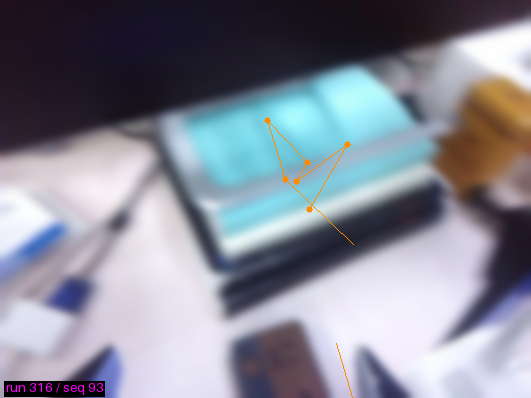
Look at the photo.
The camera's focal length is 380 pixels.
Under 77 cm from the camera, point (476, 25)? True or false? true
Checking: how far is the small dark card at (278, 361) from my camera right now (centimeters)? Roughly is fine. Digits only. 33
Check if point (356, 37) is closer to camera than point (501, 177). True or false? true
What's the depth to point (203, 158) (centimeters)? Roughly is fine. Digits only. 37
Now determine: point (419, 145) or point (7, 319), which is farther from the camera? point (419, 145)
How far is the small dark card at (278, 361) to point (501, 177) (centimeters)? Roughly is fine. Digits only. 36
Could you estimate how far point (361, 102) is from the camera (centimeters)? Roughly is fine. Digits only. 44
